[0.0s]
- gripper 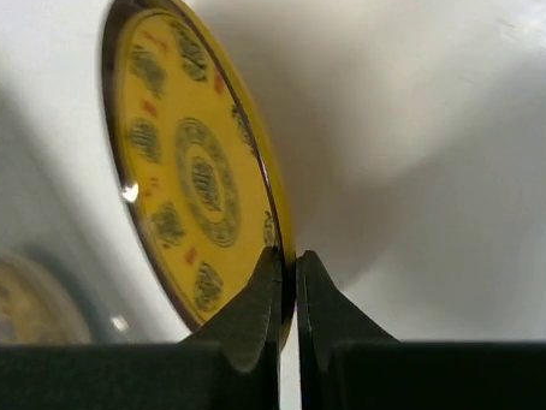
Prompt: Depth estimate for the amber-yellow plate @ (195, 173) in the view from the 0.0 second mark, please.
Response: around 8.0 inches

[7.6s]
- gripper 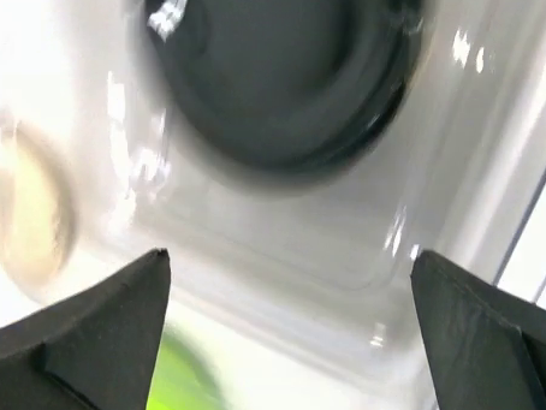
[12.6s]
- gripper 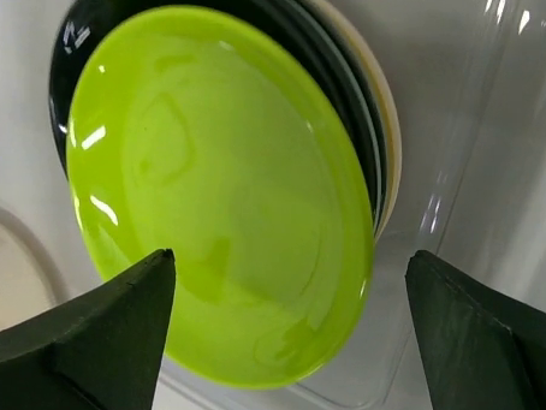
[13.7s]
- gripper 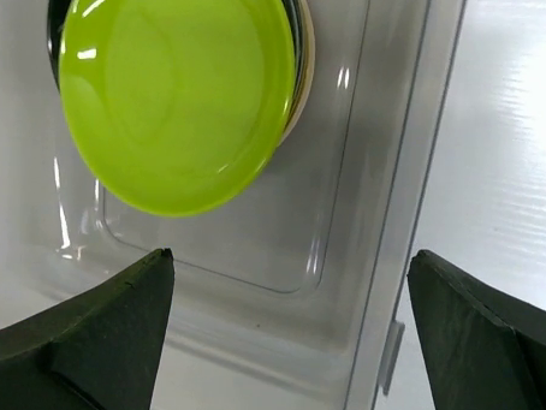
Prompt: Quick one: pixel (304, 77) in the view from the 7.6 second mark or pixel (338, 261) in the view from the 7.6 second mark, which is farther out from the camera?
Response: pixel (338, 261) in the view from the 7.6 second mark

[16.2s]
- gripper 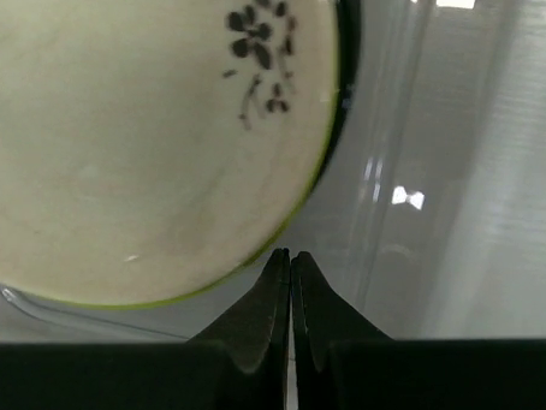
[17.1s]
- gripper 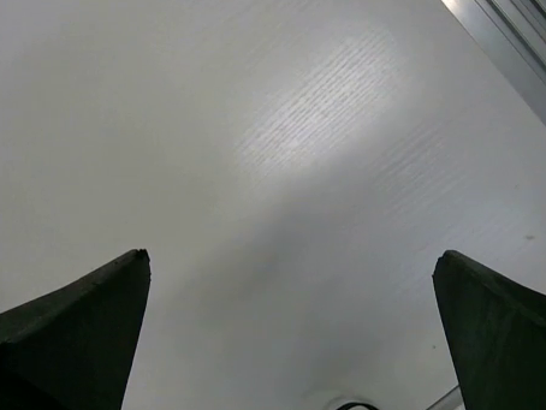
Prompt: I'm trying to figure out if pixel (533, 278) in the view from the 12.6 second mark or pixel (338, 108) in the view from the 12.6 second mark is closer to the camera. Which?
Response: pixel (338, 108) in the view from the 12.6 second mark

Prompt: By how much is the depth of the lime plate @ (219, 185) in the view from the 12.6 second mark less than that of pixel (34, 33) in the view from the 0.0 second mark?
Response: 5.0 inches

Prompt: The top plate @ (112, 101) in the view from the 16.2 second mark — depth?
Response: around 4.8 inches

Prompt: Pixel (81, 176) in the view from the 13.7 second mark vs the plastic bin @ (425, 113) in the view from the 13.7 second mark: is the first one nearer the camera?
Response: no

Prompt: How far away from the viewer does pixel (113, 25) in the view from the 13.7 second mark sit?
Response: around 10.4 inches

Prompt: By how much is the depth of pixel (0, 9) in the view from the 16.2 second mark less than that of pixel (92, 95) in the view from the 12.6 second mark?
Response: 2.9 inches

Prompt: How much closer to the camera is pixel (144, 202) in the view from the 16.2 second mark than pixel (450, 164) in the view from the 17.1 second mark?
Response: 7.5 inches

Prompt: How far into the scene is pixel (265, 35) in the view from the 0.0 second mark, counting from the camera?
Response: around 8.2 inches

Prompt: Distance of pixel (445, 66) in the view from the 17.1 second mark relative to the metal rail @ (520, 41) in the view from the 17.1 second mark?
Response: around 2.3 inches

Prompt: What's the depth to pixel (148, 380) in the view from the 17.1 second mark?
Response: around 14.4 inches

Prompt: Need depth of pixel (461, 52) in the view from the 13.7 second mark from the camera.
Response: around 10.0 inches

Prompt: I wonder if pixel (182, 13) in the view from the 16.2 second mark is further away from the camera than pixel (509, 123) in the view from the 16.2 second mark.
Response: no

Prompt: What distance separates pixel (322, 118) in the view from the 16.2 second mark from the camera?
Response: around 4.1 inches

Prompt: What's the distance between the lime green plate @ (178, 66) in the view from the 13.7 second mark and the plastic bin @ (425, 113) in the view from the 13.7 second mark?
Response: around 5.5 inches

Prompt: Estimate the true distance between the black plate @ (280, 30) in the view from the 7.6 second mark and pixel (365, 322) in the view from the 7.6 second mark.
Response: around 7.6 inches

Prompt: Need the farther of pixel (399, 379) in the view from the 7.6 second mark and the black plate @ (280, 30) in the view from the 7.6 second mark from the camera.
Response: pixel (399, 379) in the view from the 7.6 second mark

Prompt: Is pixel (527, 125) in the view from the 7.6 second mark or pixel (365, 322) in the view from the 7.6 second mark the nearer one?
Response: pixel (527, 125) in the view from the 7.6 second mark

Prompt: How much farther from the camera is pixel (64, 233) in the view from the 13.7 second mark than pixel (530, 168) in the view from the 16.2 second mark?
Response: 9.1 inches

